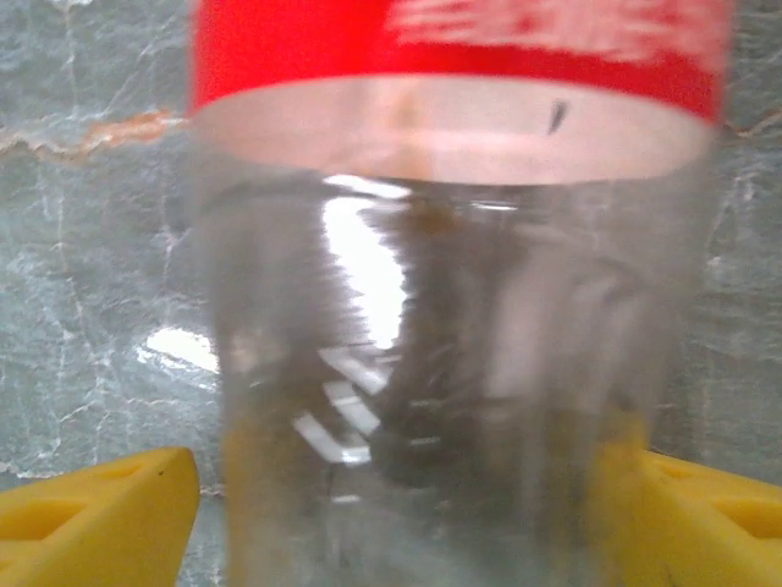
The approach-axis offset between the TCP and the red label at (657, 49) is 2.1 cm.
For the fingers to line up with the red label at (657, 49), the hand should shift 4.4 cm right.
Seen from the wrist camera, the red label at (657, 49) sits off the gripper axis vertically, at 7.4 cm up.
